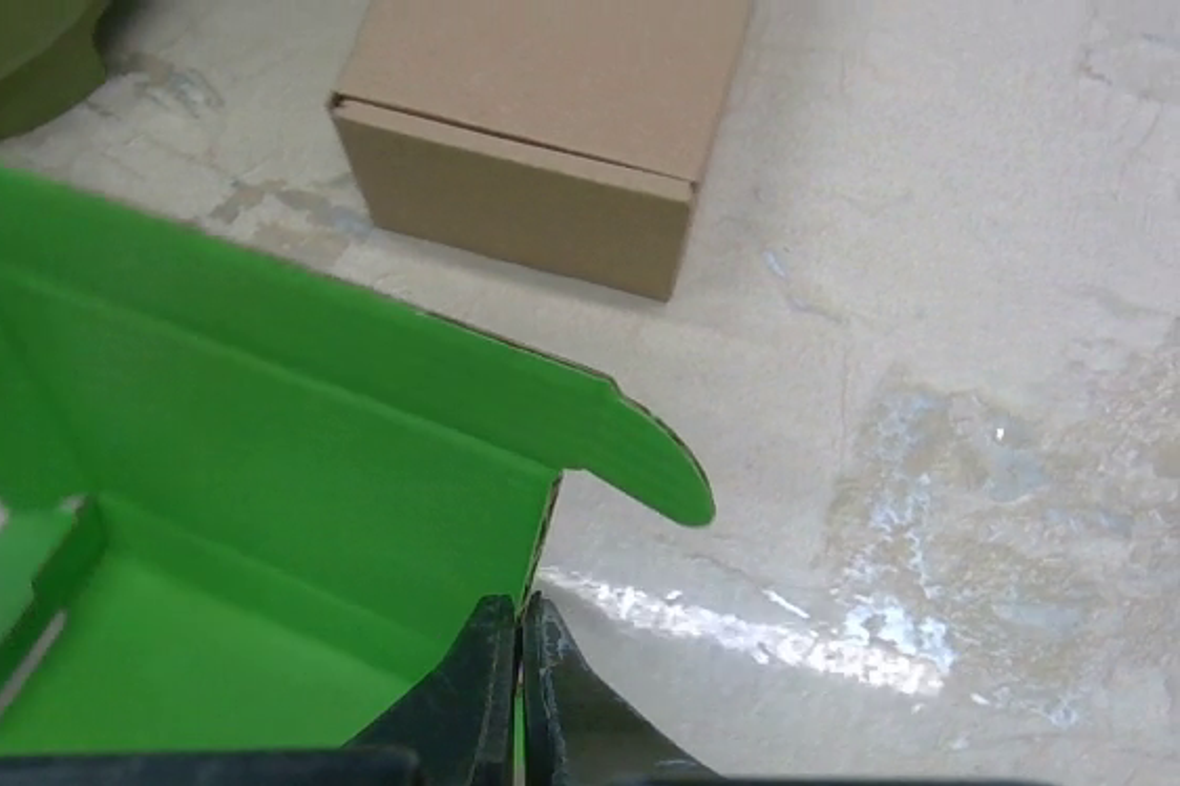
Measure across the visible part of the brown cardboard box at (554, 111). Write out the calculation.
Actual span ≈ 9.0 cm
Opposite edges: (348, 59), (709, 151)
Span in the image = √((709 - 348)² + (151 - 59)²) = 373 px
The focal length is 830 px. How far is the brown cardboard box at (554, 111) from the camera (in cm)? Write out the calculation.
Distance from the camera = focal length × actual span / span in the image = 830 × 9.0 / 373 = 20.0 cm
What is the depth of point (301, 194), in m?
0.252
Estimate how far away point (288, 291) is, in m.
0.126
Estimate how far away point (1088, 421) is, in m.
0.225
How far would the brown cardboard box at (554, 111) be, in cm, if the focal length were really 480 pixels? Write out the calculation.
Distance from the camera = focal length × actual span / span in the image = 480 × 9.0 / 373 = 11.6 cm
